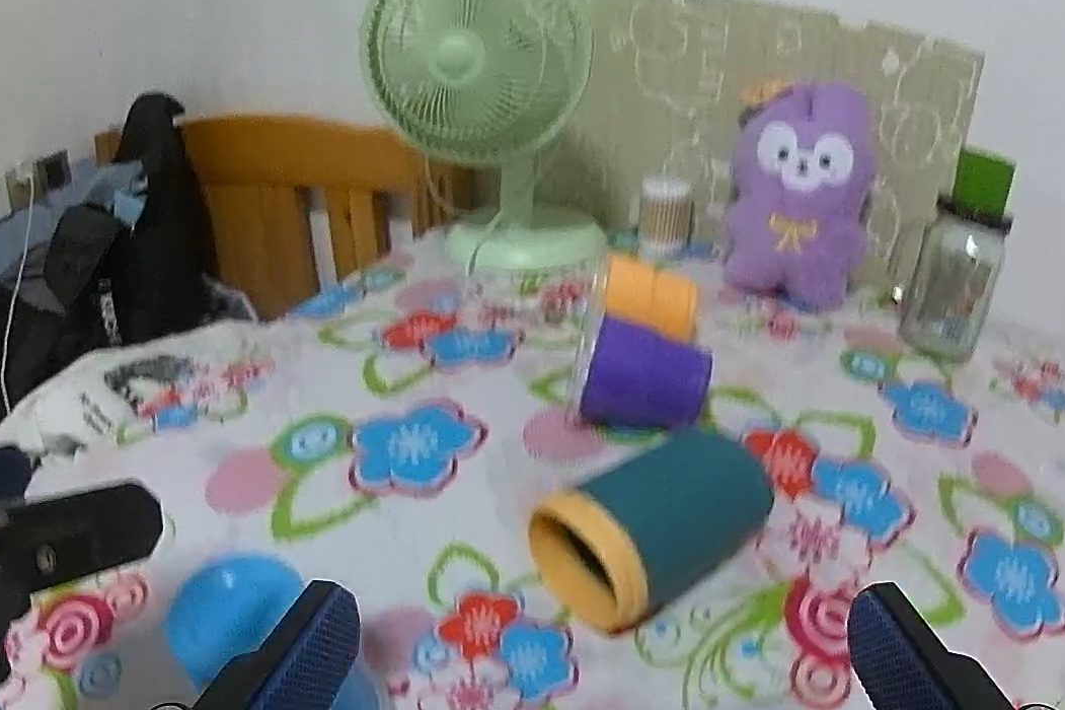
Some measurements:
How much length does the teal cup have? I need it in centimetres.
11.8
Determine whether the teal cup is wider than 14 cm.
No
